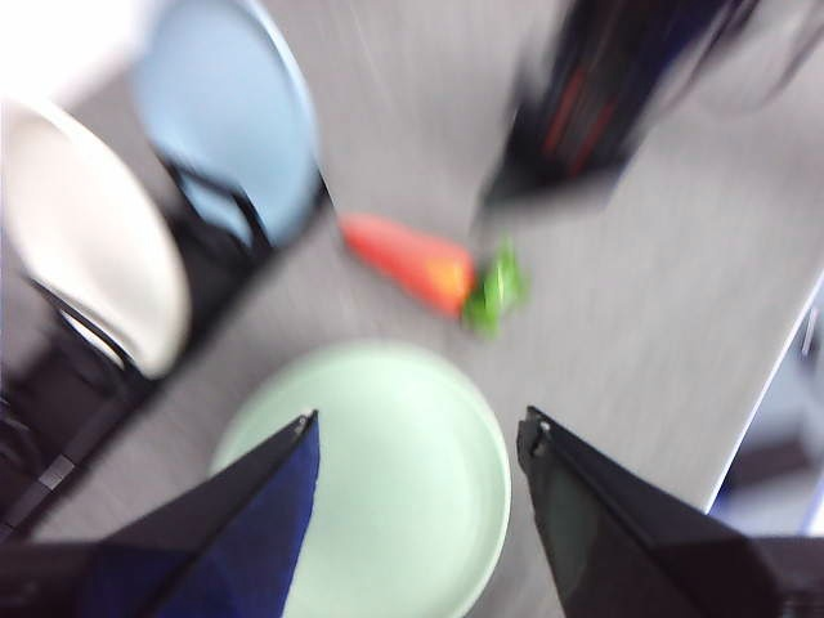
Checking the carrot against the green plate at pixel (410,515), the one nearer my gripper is the green plate.
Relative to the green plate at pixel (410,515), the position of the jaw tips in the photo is higher.
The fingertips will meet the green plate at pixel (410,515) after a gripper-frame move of 0.008 m to the left, 0.191 m down and 0.200 m forward.
